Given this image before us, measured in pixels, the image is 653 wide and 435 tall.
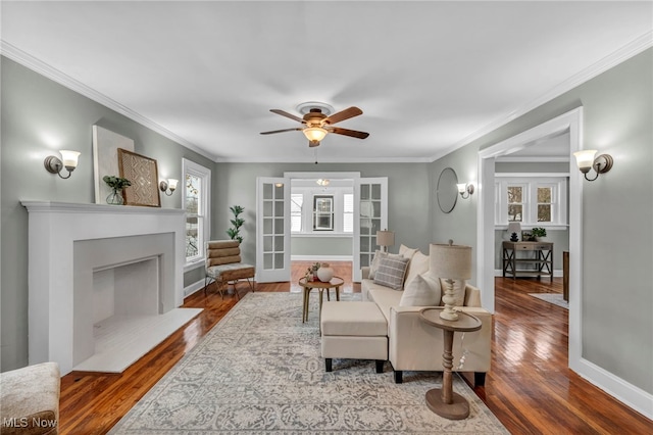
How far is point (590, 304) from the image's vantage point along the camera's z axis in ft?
8.15

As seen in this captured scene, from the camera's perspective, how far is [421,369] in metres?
2.35

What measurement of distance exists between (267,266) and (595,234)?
507 cm

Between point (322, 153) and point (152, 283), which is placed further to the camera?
point (322, 153)

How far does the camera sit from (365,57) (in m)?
2.30

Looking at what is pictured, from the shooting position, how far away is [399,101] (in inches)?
125

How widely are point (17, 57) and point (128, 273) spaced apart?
257cm

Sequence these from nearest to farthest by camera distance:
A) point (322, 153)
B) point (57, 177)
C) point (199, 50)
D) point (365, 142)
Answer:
point (199, 50), point (57, 177), point (365, 142), point (322, 153)

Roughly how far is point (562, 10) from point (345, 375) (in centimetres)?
293

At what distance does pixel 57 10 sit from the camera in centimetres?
180

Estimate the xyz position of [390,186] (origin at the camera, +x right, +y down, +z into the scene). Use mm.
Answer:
(1342, -655, 6320)

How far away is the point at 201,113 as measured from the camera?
11.7 feet

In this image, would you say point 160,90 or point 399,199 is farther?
point 399,199

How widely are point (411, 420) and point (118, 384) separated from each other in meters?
2.24

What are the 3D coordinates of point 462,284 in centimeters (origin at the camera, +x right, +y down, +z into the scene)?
(116, 57, 255)

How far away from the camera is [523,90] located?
9.46ft

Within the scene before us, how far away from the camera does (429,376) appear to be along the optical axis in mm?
2518

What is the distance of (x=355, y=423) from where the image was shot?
1.94m

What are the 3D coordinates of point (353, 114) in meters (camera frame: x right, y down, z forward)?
(0.24, -0.92, 2.68)

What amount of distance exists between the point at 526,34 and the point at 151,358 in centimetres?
399

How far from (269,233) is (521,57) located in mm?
4920

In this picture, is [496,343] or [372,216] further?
[372,216]

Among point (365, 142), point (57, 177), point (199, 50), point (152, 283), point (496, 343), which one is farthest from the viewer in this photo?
point (365, 142)
